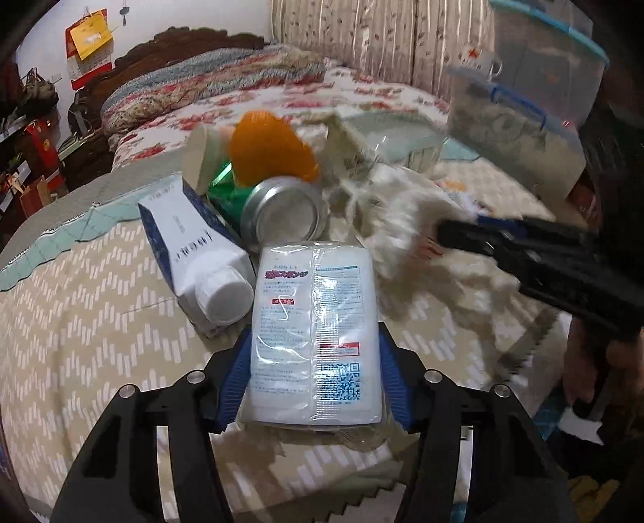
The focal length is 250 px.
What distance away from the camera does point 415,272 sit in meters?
0.19

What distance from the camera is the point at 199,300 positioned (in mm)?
116

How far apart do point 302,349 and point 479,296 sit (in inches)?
6.30

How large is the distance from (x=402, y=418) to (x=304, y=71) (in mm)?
1585

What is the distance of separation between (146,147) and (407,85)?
1.37 meters

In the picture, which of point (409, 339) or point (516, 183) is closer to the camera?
point (409, 339)

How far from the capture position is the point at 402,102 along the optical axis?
0.88 meters

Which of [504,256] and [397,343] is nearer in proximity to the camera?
[504,256]

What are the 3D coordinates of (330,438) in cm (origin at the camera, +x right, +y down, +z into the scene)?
(0.8, 9.0, 10.9)

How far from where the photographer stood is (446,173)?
0.32 meters

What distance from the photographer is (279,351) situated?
3.96 inches

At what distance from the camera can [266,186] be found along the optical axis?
14.8cm

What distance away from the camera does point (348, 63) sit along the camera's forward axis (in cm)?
124.2

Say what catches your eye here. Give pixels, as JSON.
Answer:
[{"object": "bed", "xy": [80, 322]}]

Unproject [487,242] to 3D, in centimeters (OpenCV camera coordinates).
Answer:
(9.5, -1.5, 11.3)

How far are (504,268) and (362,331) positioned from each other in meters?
0.08

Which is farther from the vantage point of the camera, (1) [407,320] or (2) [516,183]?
(2) [516,183]

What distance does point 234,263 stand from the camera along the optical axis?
0.401ft
